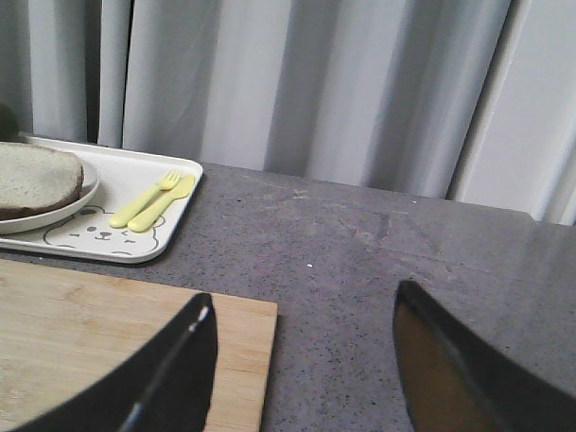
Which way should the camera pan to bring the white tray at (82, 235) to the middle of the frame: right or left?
left

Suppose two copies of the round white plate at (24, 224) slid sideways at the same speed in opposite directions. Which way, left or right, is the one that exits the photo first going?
left

